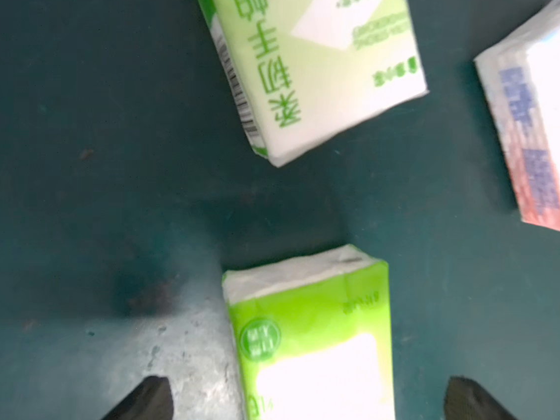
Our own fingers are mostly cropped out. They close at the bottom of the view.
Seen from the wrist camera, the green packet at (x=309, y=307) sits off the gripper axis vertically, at 20 millimetres up.
